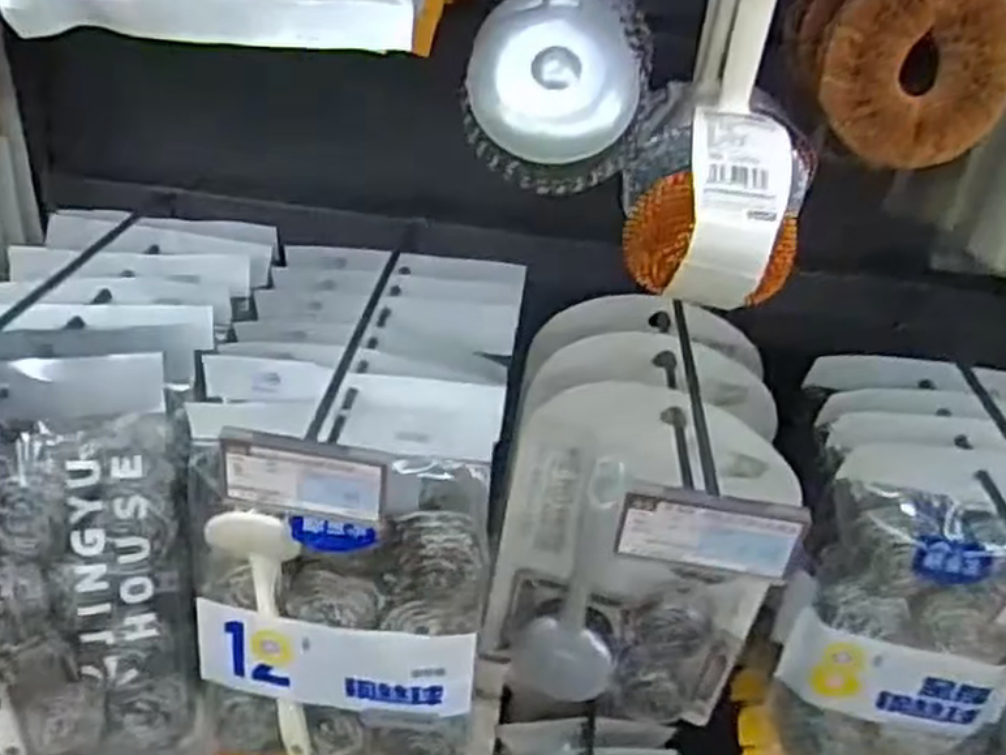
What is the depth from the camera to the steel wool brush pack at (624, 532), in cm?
64.4
